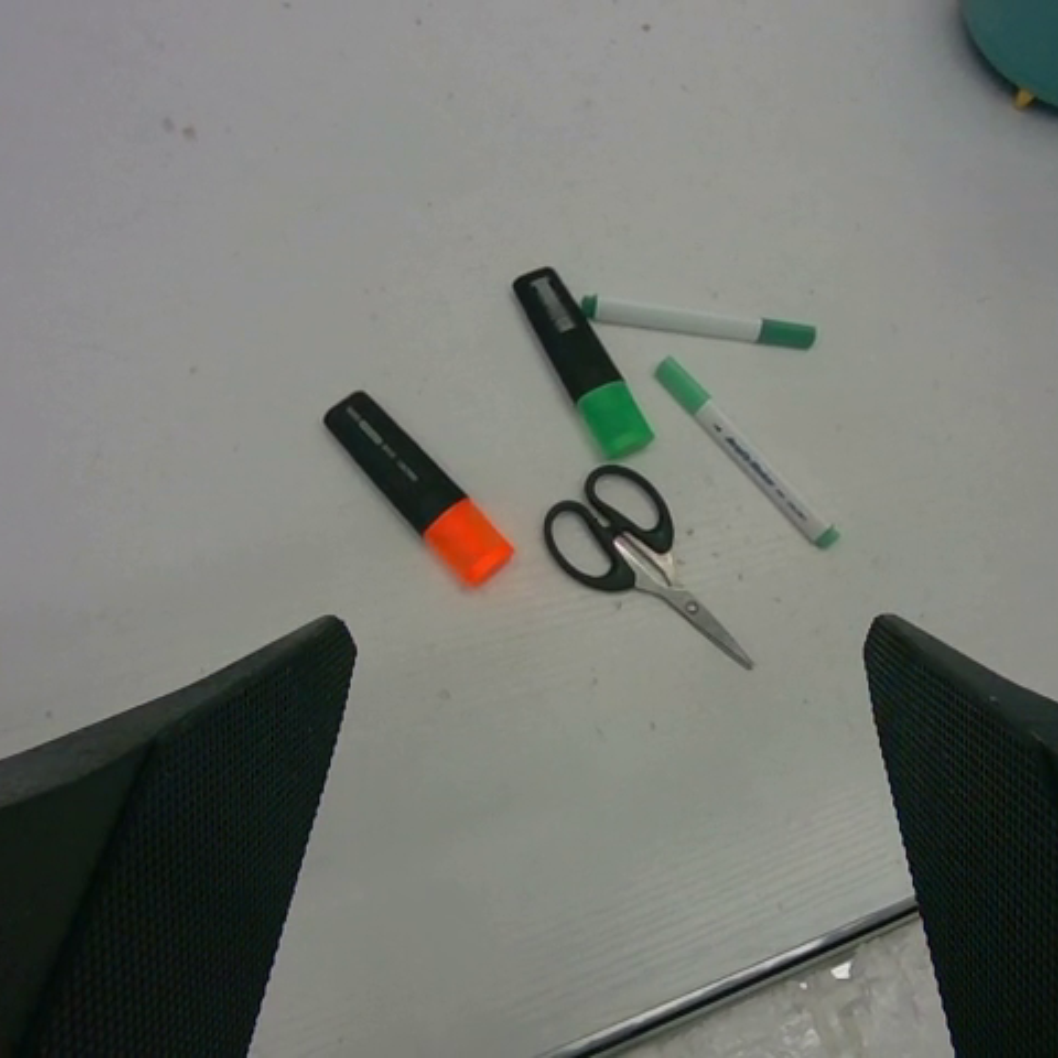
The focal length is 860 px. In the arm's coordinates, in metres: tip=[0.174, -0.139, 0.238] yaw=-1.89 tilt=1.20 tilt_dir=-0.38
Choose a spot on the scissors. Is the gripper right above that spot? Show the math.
Scissors: at (640, 552)
Where the gripper would land: (535, 780)
Offset right in the picture ≈ 0.044 m
Offset up in the picture ≈ 0.103 m
Picture right, in the arm's axes = (cos(yaw), sin(yaw)) = (cos(-1.89), sin(-1.89)) = (-0.314, -0.949)
Picture up, in the arm's axes = (-sin(yaw), cos(yaw)) = (0.949, -0.314)
Move = offset right × picture right + offset up × picture up = 0.044 × (-0.314, -0.949) + 0.103 × (0.949, -0.314) = (0.084, -0.074) m
Target = tip + move = (0.174, -0.139) + (0.084, -0.074) = (0.258, -0.213) m
Length of the move = √(0.084² + (-0.074)²) = 0.112 m
Lined up (within 0.02 m)? 0.112 ≥ 0.02, so no
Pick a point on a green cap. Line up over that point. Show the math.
Green cap: at (616, 419)
Where the gripper would land: (535, 780)
Offset right in the picture ≈ 0.030 m
Offset up in the picture ≈ 0.162 m
Picture right, in the arm's axes = (cos(yaw), sin(yaw)) = (cos(-1.89), sin(-1.89)) = (-0.314, -0.949)
Picture up, in the arm's axes = (-sin(yaw), cos(yaw)) = (0.949, -0.314)
Move = offset right × picture right + offset up × picture up = 0.030 × (-0.314, -0.949) + 0.162 × (0.949, -0.314) = (0.144, -0.079) m
Target = tip + move = (0.174, -0.139) + (0.144, -0.079) = (0.318, -0.218) m
Length of the move = √(0.144² + (-0.079)²) = 0.164 m
Lined up before moving (within 0.02 m)? 0.164 ≥ 0.02, so no
